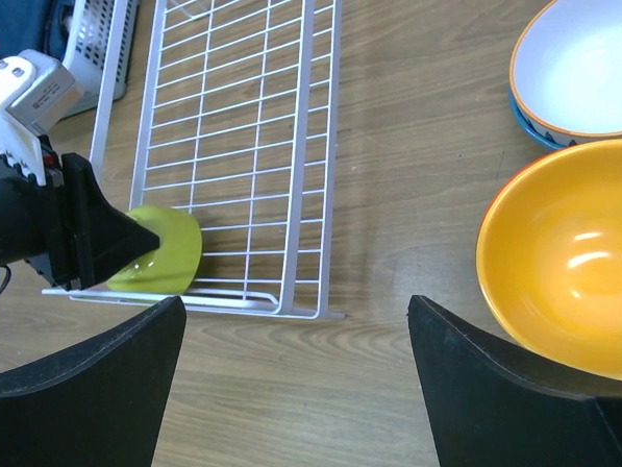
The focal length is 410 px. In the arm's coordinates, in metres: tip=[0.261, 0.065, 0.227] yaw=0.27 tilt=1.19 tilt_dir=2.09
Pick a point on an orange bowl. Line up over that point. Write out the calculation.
Orange bowl: at (569, 260)
Going straight down, the gripper lands at: (440, 332)
Offset right in the picture ~ 0.093 m
Offset up in the picture ~ 0.031 m
Picture right, in the arm's axes = (cos(yaw), sin(yaw)) = (cos(0.27), sin(0.27)) = (0.964, 0.267)
Picture up, in the arm's axes = (-sin(yaw), cos(yaw)) = (-0.267, 0.964)
Move = offset right * picture right + offset up * picture up = 0.093 * (0.964, 0.267) + 0.031 * (-0.267, 0.964) = (0.081, 0.055) m
Goal = tip + move = (0.261, 0.065) + (0.081, 0.055) = (0.342, 0.120) m
Distance to move = sqrt(0.081**2 + 0.055**2) = 0.098 m
Lined up before the move (within 0.02 m)? 0.098 >= 0.02, so no
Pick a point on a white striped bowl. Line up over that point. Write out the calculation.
White striped bowl: at (585, 63)
Going straight down, the gripper lands at: (440, 332)
Offset right in the picture ~ 0.121 m
Offset up in the picture ~ 0.169 m
Picture right, in the arm's axes = (cos(yaw), sin(yaw)) = (cos(0.27), sin(0.27)) = (0.964, 0.267)
Picture up, in the arm's axes = (-sin(yaw), cos(yaw)) = (-0.267, 0.964)
Move = offset right * picture right + offset up * picture up = 0.121 * (0.964, 0.267) + 0.169 * (-0.267, 0.964) = (0.072, 0.195) m
Goal = tip + move = (0.261, 0.065) + (0.072, 0.195) = (0.333, 0.260) m
Distance to move = sqrt(0.072**2 + 0.195**2) = 0.208 m
Lined up before the move (within 0.02 m)? 0.208 >= 0.02, so no
